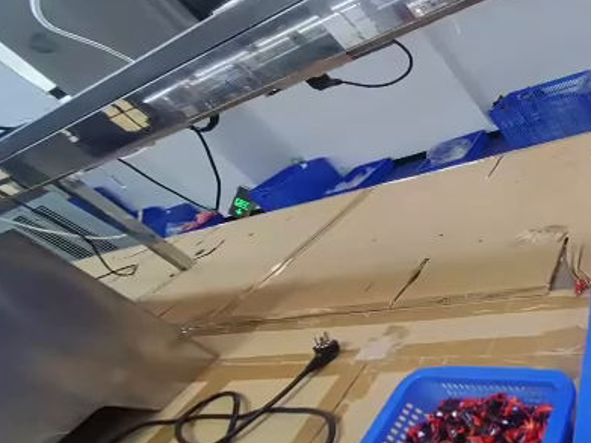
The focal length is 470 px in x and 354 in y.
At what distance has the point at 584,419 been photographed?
292mm

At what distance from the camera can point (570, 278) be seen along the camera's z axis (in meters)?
0.562

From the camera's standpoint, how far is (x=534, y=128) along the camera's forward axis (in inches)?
103.72

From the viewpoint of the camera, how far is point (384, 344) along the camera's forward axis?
0.718 metres

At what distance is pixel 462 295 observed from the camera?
0.691m

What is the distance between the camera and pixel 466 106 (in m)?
3.224

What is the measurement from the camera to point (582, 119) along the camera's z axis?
7.607ft

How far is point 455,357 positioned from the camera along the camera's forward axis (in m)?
0.597

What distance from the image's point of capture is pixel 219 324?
118.5 centimetres
